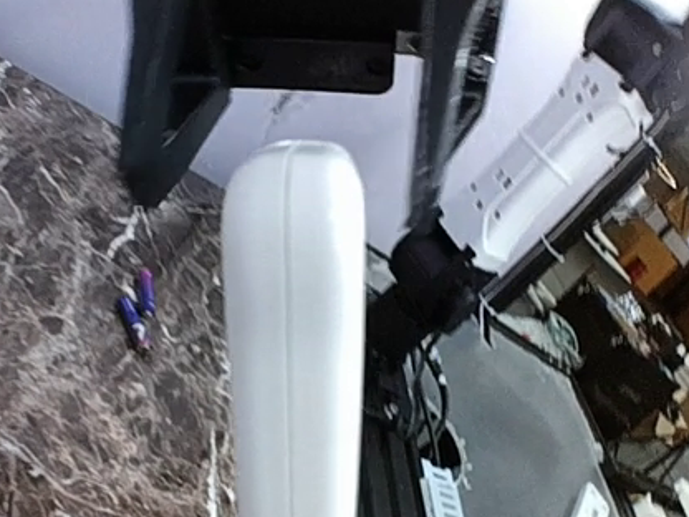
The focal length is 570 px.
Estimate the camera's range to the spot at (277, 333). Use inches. 2.6 in.
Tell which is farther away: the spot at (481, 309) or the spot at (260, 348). The spot at (481, 309).
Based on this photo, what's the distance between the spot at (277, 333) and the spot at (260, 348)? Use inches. 0.1 in.
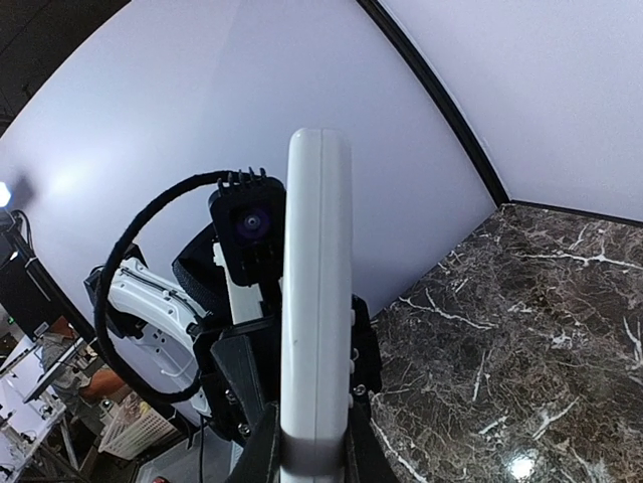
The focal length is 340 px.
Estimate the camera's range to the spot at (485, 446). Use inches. 12.7 in.
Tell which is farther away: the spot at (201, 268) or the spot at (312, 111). The spot at (312, 111).
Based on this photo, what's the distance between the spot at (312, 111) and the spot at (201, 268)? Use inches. 21.7 in.
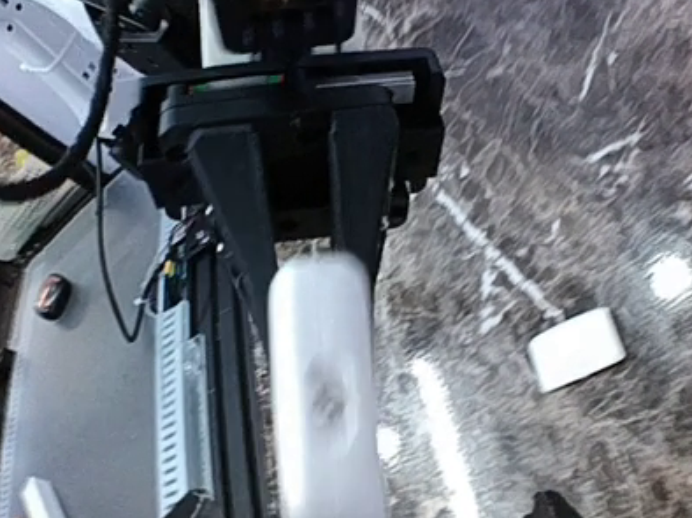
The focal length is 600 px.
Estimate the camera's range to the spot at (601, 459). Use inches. 11.1 in.
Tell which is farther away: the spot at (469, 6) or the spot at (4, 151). The spot at (4, 151).
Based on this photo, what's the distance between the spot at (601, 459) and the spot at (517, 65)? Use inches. 12.1 in.
